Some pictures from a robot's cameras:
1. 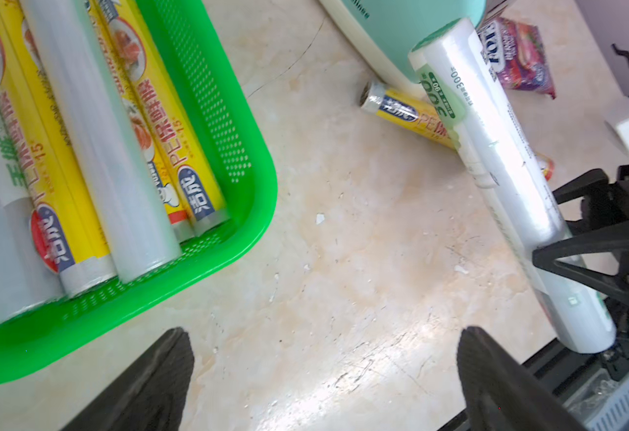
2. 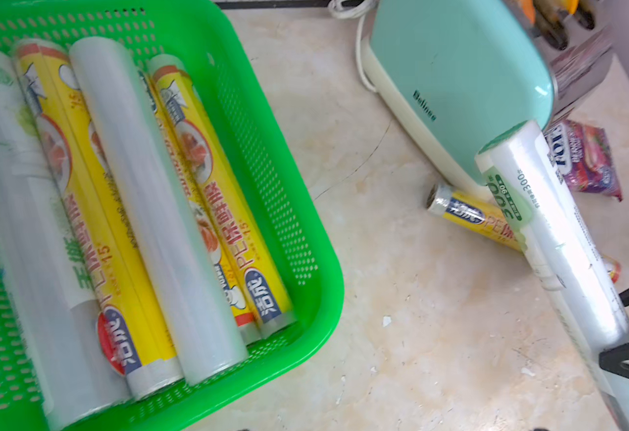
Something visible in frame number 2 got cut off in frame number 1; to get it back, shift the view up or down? up
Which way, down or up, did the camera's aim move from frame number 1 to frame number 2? up
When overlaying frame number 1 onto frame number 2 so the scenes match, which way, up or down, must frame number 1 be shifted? down
